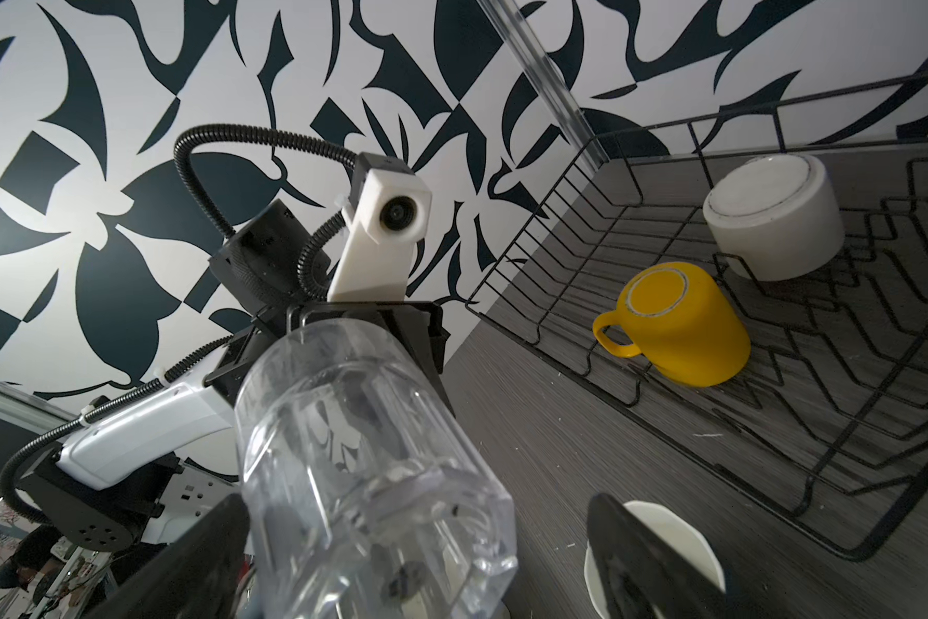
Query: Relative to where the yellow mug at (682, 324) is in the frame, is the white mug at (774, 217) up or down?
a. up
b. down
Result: a. up
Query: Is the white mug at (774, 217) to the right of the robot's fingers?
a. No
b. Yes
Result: b. Yes
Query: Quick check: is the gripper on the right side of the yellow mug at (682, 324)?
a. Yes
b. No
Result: b. No
